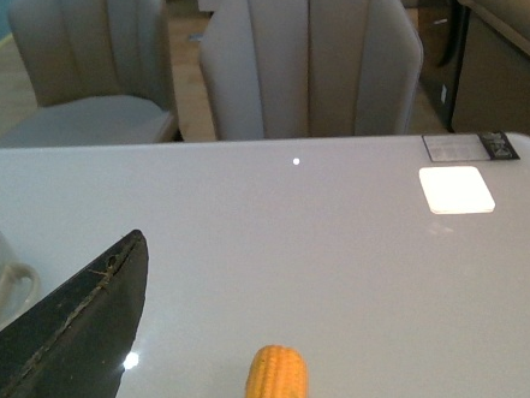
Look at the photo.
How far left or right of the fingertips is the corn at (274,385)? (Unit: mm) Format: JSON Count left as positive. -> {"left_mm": 31}
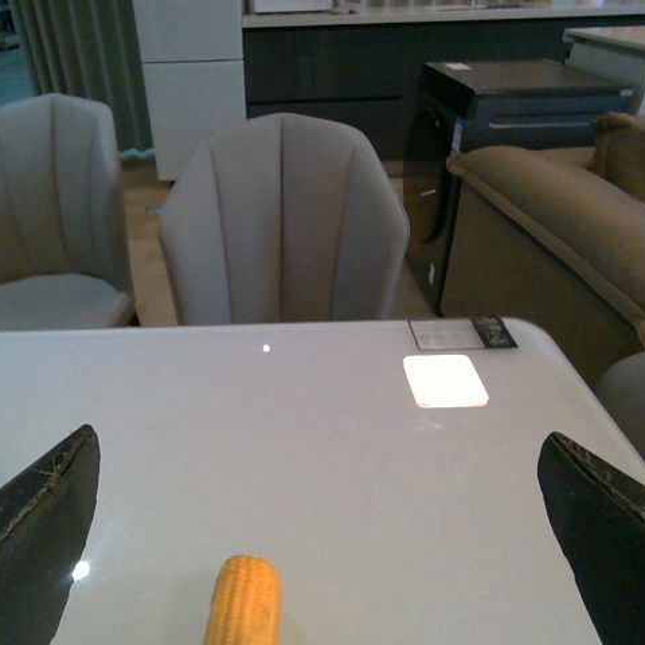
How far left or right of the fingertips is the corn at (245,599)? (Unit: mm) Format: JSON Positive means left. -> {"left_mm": 29}
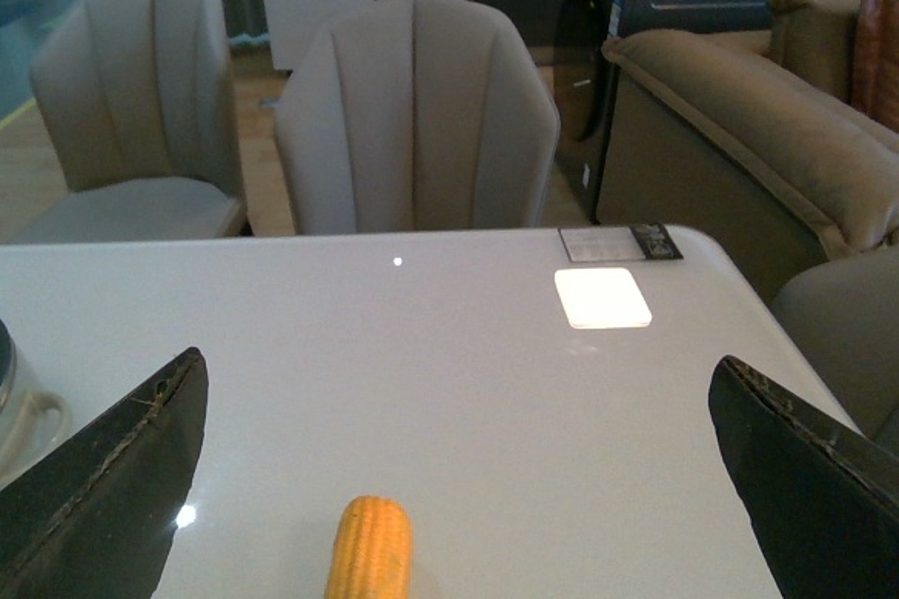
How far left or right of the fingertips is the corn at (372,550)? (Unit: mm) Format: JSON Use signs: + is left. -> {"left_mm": 29}
